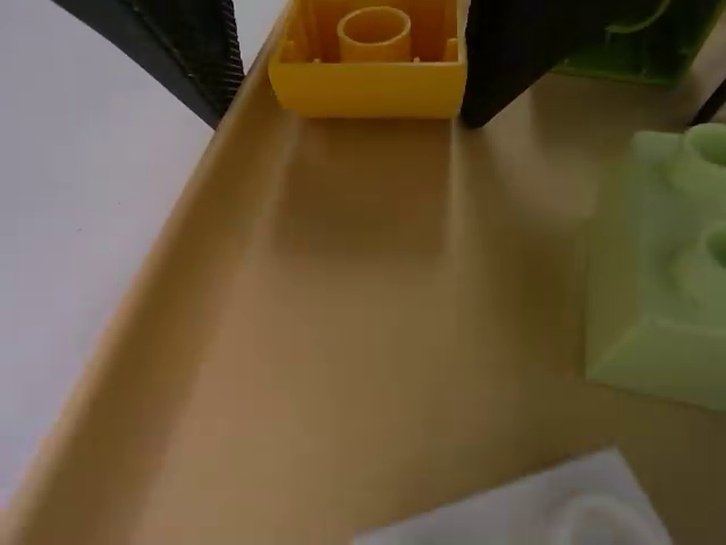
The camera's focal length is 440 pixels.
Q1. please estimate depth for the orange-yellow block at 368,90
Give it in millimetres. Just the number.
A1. 72

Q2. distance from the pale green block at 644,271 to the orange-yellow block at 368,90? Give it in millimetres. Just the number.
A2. 48

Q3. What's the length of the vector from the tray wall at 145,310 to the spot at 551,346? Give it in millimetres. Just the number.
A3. 60

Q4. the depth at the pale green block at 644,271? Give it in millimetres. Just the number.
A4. 48

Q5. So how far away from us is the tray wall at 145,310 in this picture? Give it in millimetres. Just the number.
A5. 66

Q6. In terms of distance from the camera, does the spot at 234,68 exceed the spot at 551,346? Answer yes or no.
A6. Yes.

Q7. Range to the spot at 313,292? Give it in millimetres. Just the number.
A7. 72

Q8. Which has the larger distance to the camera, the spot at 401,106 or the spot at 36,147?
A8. spot at 36,147

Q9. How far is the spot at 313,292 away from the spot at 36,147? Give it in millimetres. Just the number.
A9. 83

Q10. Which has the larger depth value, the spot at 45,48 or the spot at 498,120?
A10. spot at 45,48

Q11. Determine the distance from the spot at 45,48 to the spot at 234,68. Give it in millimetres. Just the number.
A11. 80

